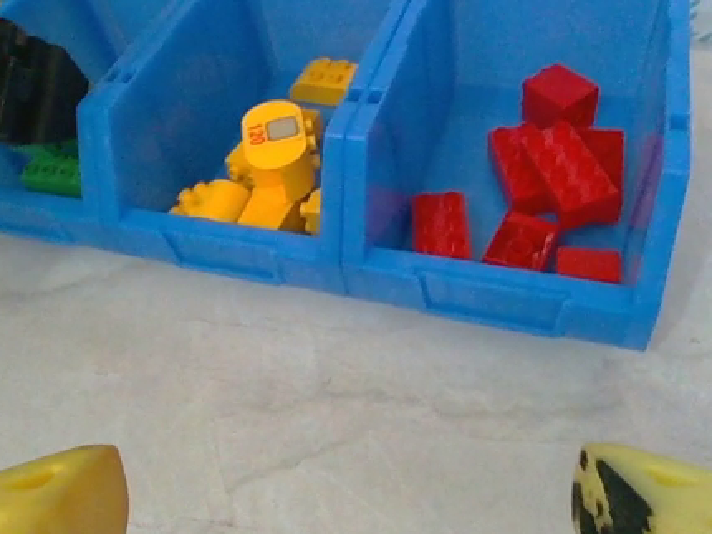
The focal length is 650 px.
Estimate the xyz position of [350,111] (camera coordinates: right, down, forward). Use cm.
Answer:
(-0.3, -7.8, 32.0)

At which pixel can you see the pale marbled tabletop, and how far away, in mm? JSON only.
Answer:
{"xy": [313, 381], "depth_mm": 361}

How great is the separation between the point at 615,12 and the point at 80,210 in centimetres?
35.6

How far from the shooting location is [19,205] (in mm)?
399

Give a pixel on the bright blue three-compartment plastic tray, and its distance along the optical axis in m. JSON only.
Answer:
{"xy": [479, 290], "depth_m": 0.324}

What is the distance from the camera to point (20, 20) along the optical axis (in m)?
0.47

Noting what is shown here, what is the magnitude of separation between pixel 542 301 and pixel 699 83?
0.869 ft

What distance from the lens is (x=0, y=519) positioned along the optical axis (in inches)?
2.73

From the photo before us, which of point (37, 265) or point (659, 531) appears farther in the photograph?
point (37, 265)

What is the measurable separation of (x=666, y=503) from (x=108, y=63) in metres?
0.58

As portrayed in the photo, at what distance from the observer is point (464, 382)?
0.35 meters

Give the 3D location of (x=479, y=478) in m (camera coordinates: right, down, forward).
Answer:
(0.059, 0.101, 0.317)

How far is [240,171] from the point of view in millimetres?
427

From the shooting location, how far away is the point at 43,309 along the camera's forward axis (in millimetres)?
420

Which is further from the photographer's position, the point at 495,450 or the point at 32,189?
the point at 32,189

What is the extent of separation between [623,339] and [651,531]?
25.6 cm

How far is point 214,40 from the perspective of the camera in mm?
439

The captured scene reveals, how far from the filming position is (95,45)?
0.54m

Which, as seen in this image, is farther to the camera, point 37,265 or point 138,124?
point 37,265
